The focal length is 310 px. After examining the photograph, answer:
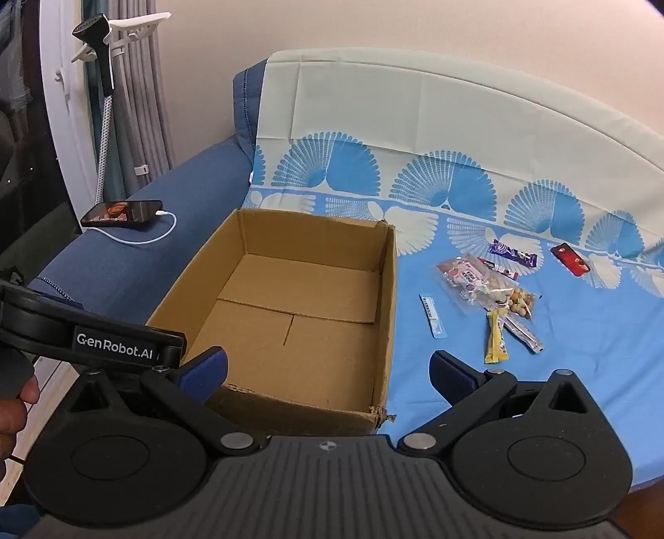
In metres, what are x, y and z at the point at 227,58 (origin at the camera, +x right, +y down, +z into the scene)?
(-0.336, -0.725, 0.796)

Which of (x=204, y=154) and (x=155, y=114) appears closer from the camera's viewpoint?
(x=204, y=154)

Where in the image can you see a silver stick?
(525, 332)

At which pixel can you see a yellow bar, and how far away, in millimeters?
(496, 342), 436 millimeters

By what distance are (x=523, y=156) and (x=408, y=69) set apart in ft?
1.17

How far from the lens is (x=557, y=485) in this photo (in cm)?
3.5

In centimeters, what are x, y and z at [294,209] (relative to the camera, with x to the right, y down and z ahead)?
(-8.4, -16.2, 72.4)

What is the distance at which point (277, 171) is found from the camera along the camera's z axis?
2.444 ft

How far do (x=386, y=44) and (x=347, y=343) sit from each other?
31.89 inches

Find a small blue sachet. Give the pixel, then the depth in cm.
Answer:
(433, 316), 51.1 cm

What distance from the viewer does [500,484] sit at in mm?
40

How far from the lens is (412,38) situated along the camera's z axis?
2.161ft

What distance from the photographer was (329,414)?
0.26 m

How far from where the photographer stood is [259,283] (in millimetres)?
531

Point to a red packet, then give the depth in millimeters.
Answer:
(572, 259), 624 millimeters

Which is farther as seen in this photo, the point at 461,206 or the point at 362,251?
the point at 461,206

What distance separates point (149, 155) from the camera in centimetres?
91.6

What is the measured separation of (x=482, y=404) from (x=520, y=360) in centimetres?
46.4

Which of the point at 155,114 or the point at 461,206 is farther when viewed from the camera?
the point at 155,114

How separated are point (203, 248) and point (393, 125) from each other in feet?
1.72

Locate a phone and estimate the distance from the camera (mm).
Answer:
(123, 212), 450 mm

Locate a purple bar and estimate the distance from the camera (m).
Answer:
(513, 253), 0.637 m

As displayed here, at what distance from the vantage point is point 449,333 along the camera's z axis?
19.05 inches
